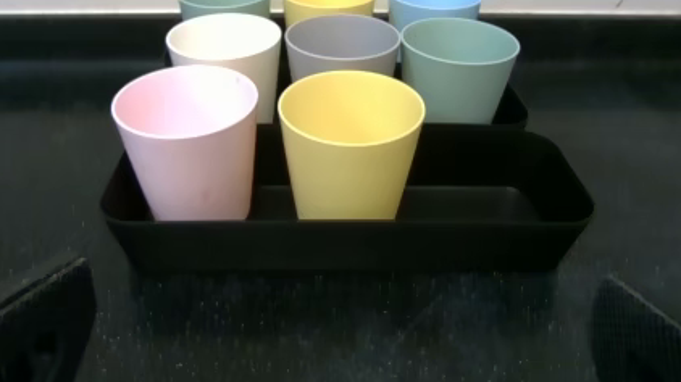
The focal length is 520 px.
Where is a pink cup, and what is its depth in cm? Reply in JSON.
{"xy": [189, 142], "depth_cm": 24.5}
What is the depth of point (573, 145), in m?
0.40
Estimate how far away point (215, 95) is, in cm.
30.3
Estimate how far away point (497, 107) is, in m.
0.36
